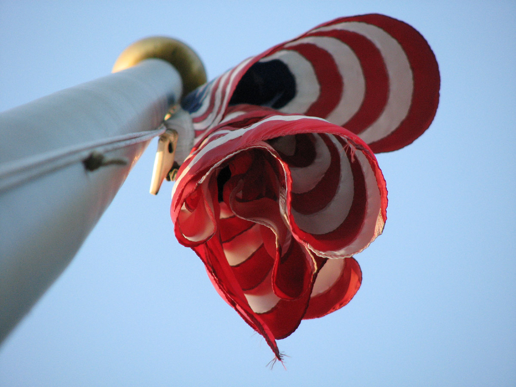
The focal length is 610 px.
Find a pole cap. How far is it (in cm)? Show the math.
Pixel: (167, 54)
Edge pixels: (125, 48), (204, 70)
Size in the image = √((204 - 125)² + (70 - 48)²) = 82 px
Physical size ≈ 14.0 cm
Distance = focal length · physical size / size in the image = 610 · 14.0 / 82 = 104.1 cm
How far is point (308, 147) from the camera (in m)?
0.637
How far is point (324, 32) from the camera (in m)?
0.737
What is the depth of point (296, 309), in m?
0.576
